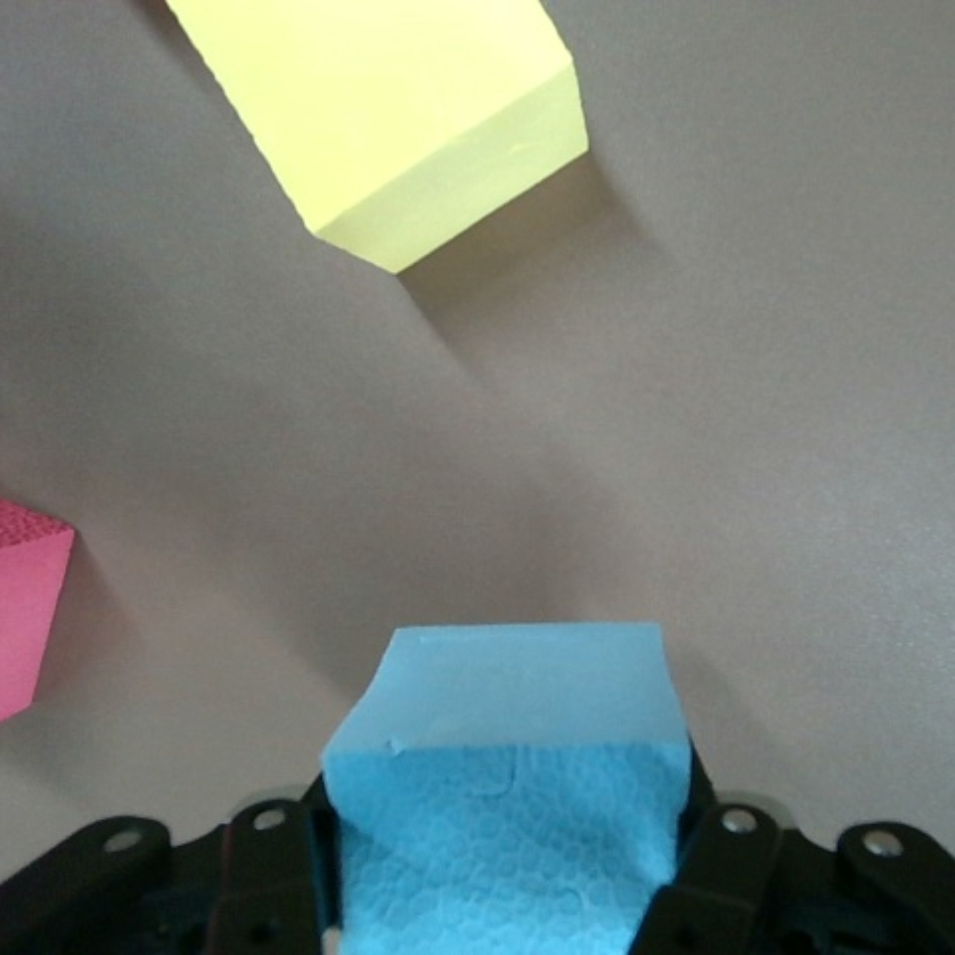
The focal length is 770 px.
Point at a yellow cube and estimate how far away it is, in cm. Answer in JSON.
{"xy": [398, 118], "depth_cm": 14.8}
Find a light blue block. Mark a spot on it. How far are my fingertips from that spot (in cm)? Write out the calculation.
Where the fingertips would meet: at (522, 777), depth ≈ 16.4 cm
Light blue block: at (506, 770), depth ≈ 11.6 cm
Forward = object depth - fingertip depth = 11.6 - 16.4 = -4.8 cm
Right of the fingertips ≈ 0.1 cm
Down from the fingertips ≈ -1.9 cm
Total distance = √(forward² + right² + down²) = √((-4.8)² + 0.1² + (-1.9)²) = 5.2 cm
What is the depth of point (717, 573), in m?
0.216
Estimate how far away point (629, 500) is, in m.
0.215
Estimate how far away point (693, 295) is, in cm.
20.6
